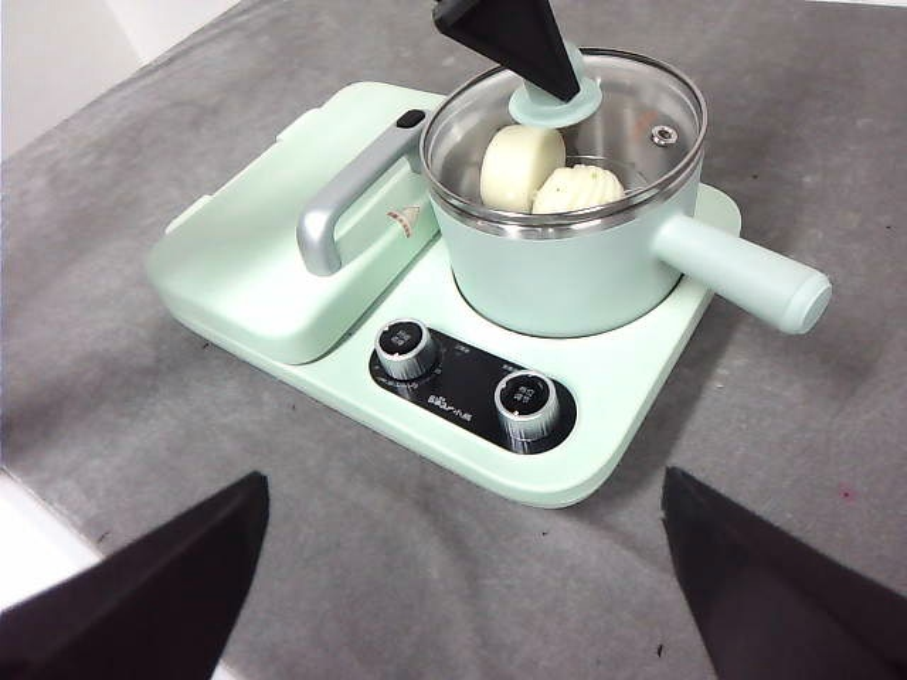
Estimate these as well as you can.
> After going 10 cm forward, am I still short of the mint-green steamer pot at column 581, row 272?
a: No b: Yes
b
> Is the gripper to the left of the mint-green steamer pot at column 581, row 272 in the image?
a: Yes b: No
a
